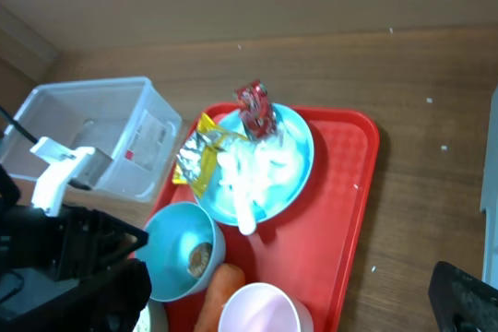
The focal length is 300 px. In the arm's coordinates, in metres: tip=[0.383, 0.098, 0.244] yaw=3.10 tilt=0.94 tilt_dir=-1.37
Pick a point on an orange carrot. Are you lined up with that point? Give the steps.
Orange carrot: at (227, 282)
Where the gripper would land if it went straight down: (364, 306)
Error right in the image ≈ -0.142 m
Error up in the image ≈ 0.024 m
Image right, in the arm's axes = (cos(yaw), sin(yaw)) = (cos(3.10), sin(3.10)) = (-0.999, 0.042)
Image up, in the arm's axes = (-sin(yaw), cos(yaw)) = (-0.042, -0.999)
Move = error right × image right + error up × image up = -0.142 × (-0.999, 0.042) + 0.024 × (-0.042, -0.999) = (0.141, -0.030) m
Target = tip + move = (0.383, 0.098) + (0.141, -0.030) = (0.524, 0.068) m
Distance to move = √(0.141² + (-0.030)²) = 0.144 m
Lined up (within 0.02 m)? 0.144 ≥ 0.02, so no
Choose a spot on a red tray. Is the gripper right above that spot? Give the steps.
Red tray: at (294, 256)
Where the gripper would land if it went straight down: (364, 306)
Error right in the image ≈ -0.074 m
Error up in the image ≈ 0.054 m
Image right, in the arm's axes = (cos(yaw), sin(yaw)) = (cos(3.10), sin(3.10)) = (-0.999, 0.042)
Image up, in the arm's axes = (-sin(yaw), cos(yaw)) = (-0.042, -0.999)
Move = error right × image right + error up × image up = -0.074 × (-0.999, 0.042) + 0.054 × (-0.042, -0.999) = (0.072, -0.057) m
Target = tip + move = (0.383, 0.098) + (0.072, -0.057) = (0.455, 0.041) m
Distance to move = √(0.072² + (-0.057)²) = 0.092 m
Lined up (within 0.02 m)? 0.092 ≥ 0.02, so no
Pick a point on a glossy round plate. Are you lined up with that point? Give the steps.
Glossy round plate: at (217, 203)
Where the gripper would land if it went straight down: (364, 306)
Error right in the image ≈ -0.185 m
Error up in the image ≈ 0.131 m
Image right, in the arm's axes = (cos(yaw), sin(yaw)) = (cos(3.10), sin(3.10)) = (-0.999, 0.042)
Image up, in the arm's axes = (-sin(yaw), cos(yaw)) = (-0.042, -0.999)
Move = error right × image right + error up × image up = -0.185 × (-0.999, 0.042) + 0.131 × (-0.042, -0.999) = (0.179, -0.139) m
Target = tip + move = (0.383, 0.098) + (0.179, -0.139) = (0.562, -0.041) m
Distance to move = √(0.179² + (-0.139)²) = 0.227 m
Lined up (within 0.02 m)? 0.227 ≥ 0.02, so no
